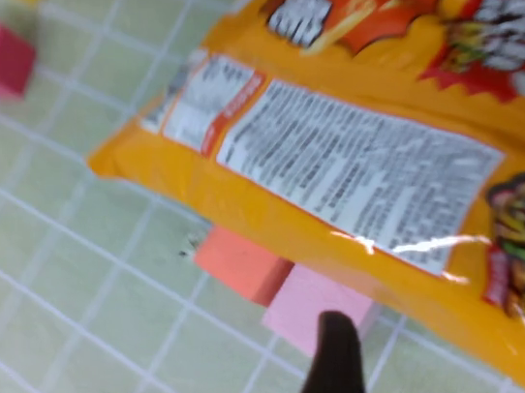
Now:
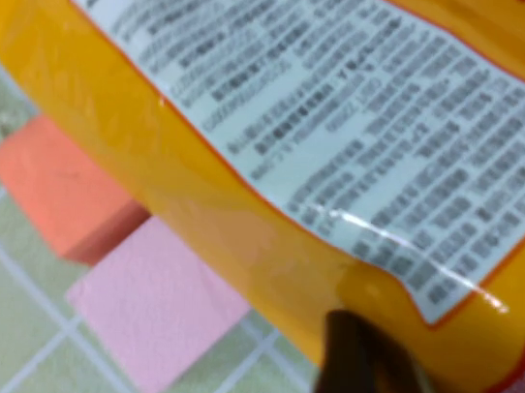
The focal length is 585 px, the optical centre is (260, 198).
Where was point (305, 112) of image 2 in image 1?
[349, 180]
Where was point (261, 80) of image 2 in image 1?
[322, 171]
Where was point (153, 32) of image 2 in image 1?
[262, 165]
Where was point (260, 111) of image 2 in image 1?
[326, 187]
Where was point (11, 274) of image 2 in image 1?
[222, 329]
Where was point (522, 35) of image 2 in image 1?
[448, 106]
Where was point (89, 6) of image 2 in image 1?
[226, 162]
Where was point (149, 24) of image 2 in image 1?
[259, 162]
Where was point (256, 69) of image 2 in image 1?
[318, 166]
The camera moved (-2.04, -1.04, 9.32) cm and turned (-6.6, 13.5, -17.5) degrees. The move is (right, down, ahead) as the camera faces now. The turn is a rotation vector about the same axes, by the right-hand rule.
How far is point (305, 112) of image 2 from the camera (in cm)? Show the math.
Match in image 1: (349, 180)
Lens distortion: small
Corrected for the turn = (349, 180) rotated by (6.6, -13.5, 17.5) degrees = (224, 120)
Shift in x = 224 − 305 = -81 px
Pixels from centre = 224 − 260 = -36 px
Depth = (focal length × move right − pixels from centre × move ahead) / shift = (585 × (-2.04) − (-36) × 9.32) / (-81) = (-1193.4 − (-335.52)) / (-81) = -857.88 / (-81) = 10.6 cm
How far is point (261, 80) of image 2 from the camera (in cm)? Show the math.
Match in image 1: (322, 171)
Lens distortion: small
Corrected for the turn = (322, 171) rotated by (6.6, -13.5, 17.5) degrees = (201, 103)
Shift in x = 201 − 261 = -60 px
Pixels from centre = 201 − 260 = -59 px
Depth = (focal length × move right − pixels from centre × move ahead) / shift = (585 × (-2.04) − (-59) × 9.32) / (-60) = (-1193.4 − (-549.88)) / (-60) = -643.52 / (-60) = 10.7 cm
